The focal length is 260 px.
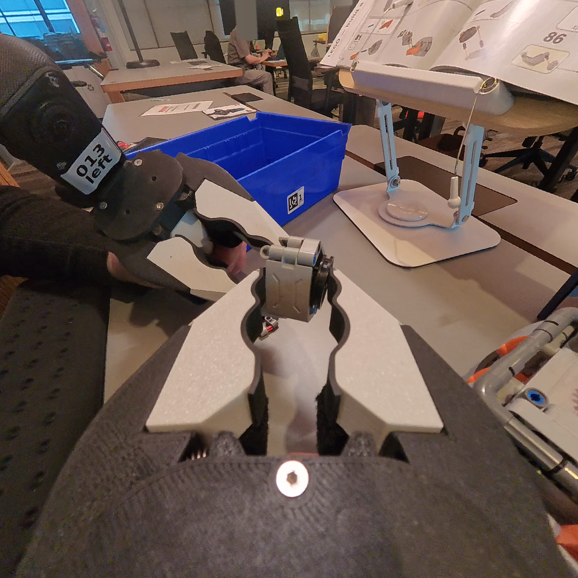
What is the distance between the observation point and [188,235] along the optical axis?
0.207 m

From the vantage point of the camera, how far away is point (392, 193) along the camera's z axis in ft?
1.491

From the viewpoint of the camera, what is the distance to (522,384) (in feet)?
0.361

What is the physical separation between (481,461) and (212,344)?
74mm

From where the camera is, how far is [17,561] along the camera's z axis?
14.7 centimetres

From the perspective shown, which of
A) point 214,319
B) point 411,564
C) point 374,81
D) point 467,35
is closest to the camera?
point 411,564

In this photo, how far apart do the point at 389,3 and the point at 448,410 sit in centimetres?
50.0

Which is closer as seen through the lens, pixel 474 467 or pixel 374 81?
pixel 474 467

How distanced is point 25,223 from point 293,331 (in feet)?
1.019

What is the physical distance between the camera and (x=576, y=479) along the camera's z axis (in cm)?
7.9

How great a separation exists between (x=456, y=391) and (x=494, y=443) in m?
0.014

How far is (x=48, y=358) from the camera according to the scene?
0.808 ft

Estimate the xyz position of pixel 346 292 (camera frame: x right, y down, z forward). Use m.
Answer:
(0.024, 0.002, 0.111)

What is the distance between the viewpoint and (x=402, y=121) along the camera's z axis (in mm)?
2515

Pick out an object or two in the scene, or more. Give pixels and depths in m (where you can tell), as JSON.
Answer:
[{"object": "book stand", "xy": [417, 227], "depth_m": 0.384}, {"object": "grey table", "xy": [424, 305], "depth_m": 0.283}, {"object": "blue bin", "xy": [270, 158]}]

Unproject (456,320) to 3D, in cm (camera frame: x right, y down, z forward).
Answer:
(17.1, 3.4, 26.5)

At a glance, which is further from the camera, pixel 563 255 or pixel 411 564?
pixel 563 255

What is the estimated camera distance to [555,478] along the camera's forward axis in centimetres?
8.4
